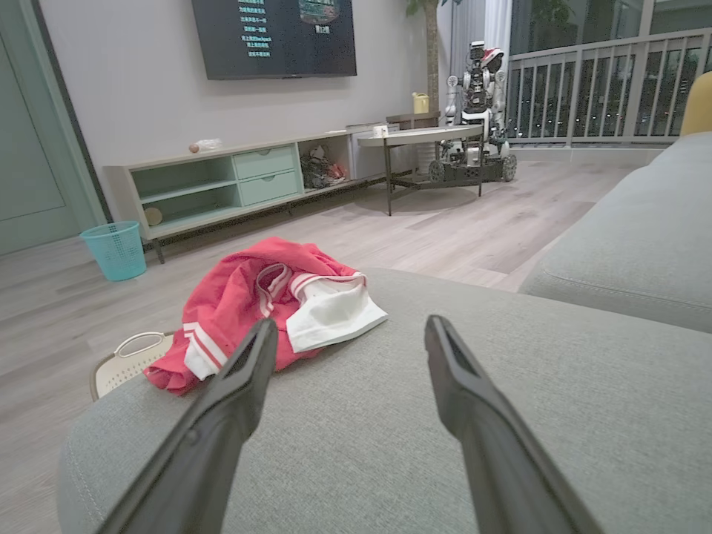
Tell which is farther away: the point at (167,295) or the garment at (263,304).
the point at (167,295)
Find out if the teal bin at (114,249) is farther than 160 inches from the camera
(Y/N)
N
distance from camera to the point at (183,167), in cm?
217.7 centimeters
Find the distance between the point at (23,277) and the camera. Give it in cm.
199.9 centimeters
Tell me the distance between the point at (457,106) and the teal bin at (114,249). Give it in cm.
260.5 centimeters
